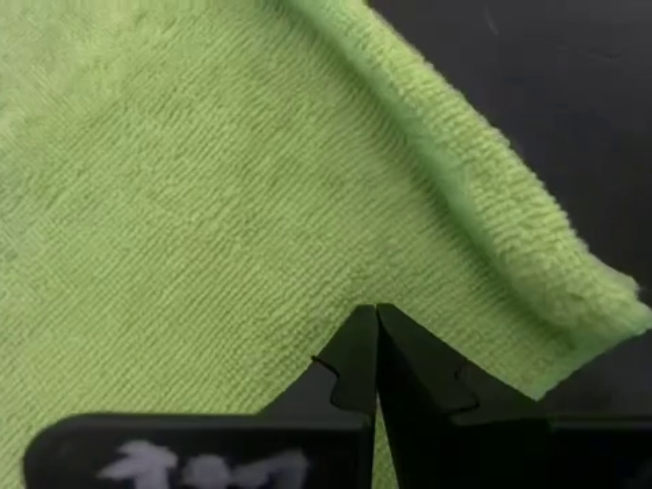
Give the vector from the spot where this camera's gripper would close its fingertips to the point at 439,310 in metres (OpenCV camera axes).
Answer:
(0.017, -0.003, 0.001)

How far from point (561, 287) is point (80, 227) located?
130 mm

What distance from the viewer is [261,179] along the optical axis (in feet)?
0.40

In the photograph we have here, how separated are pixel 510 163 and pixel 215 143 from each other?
0.259ft

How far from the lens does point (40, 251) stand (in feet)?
0.42

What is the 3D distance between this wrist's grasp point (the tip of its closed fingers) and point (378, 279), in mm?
12

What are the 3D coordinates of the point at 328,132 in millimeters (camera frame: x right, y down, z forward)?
(1, -30, 120)

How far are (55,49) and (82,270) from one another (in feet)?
0.23

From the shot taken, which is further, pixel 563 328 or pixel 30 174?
pixel 30 174

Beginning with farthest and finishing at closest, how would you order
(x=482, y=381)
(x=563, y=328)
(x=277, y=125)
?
(x=277, y=125) → (x=563, y=328) → (x=482, y=381)

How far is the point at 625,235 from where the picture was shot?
0.11m

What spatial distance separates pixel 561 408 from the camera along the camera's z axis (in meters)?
0.10

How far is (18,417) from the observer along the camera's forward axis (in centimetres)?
12.2

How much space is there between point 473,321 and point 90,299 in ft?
0.34

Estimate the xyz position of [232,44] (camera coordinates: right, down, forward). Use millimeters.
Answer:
(-27, -58, 127)

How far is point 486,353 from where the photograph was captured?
0.11 metres

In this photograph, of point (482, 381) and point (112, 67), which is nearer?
point (482, 381)

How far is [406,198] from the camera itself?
0.376 ft

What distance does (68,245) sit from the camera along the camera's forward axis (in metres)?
0.13

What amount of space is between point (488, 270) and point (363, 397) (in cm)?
6.0

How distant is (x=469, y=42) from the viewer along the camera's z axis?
0.424 ft

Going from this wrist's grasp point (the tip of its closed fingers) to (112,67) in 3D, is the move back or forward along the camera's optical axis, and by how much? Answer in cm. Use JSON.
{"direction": "forward", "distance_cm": 2.5}

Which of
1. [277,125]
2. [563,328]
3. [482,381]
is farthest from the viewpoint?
[277,125]

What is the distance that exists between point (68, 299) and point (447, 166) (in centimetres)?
11.1

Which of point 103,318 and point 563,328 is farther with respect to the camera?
point 103,318

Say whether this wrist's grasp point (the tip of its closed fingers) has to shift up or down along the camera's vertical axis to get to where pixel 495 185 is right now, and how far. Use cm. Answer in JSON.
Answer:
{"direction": "up", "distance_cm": 3.3}

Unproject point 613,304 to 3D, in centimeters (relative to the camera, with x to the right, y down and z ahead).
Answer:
(6.4, 1.3, 9.6)
